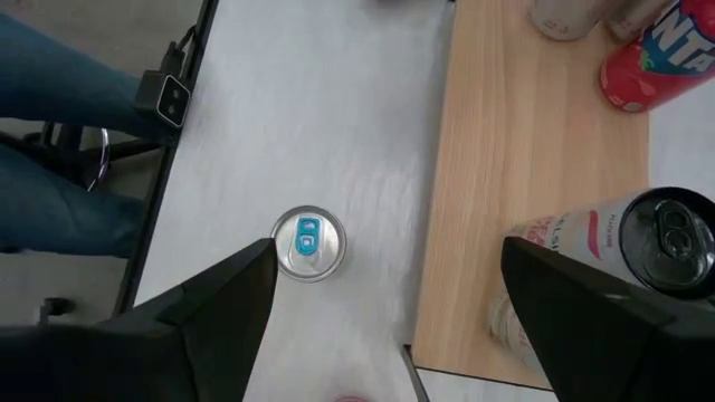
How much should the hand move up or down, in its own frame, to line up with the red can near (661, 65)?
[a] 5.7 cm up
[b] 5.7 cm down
a
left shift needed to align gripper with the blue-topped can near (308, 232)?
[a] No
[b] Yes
b
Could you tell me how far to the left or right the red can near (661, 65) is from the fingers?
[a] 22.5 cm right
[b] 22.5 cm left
a
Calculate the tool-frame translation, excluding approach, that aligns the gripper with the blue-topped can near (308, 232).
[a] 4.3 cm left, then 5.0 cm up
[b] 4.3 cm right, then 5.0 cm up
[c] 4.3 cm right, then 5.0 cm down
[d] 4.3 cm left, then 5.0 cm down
d
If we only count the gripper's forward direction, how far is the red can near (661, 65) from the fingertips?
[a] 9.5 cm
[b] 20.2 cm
b
